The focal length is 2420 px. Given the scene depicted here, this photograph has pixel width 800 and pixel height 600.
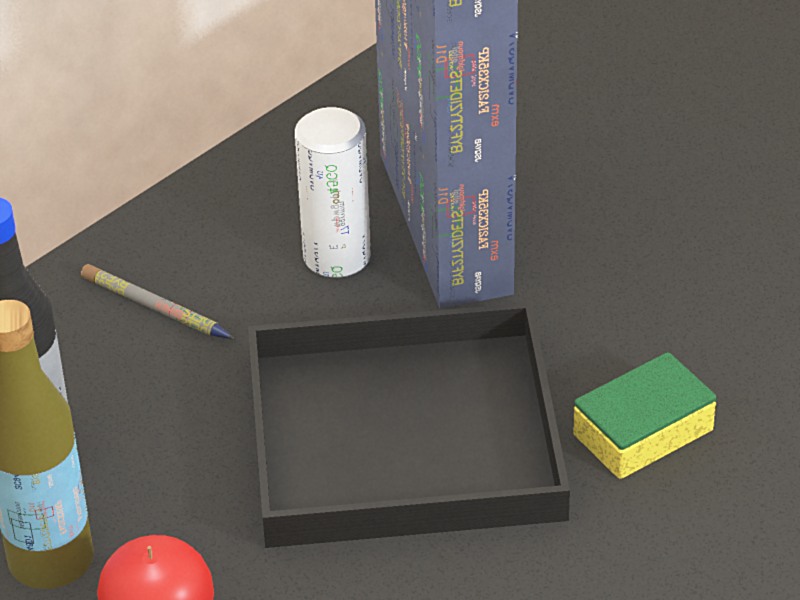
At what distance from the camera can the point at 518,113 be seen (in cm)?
203.5

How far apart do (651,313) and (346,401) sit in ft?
0.819

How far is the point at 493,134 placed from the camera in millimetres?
1757

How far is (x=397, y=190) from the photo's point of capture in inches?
76.76

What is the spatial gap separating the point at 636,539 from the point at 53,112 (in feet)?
2.487

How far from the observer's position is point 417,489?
172.3 cm

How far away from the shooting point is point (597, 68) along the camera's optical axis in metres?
2.077

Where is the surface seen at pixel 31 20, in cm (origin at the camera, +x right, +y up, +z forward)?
(-31.9, 24.2, 209.7)

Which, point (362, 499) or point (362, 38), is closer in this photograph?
point (362, 499)

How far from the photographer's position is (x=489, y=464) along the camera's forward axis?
1739 millimetres

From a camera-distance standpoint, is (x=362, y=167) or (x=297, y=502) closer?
(x=297, y=502)

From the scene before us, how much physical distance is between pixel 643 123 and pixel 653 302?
0.715 ft

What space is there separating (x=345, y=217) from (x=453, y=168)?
0.115 meters

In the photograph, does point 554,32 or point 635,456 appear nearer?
point 635,456

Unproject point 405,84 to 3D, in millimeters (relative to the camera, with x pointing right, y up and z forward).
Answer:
(4, 163, 1829)

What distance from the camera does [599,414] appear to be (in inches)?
67.99

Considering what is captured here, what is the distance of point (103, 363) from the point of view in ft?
5.997

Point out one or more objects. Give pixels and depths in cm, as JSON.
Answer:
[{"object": "can", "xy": [333, 192], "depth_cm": 182.6}, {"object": "marker", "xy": [154, 302], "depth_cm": 186.1}]
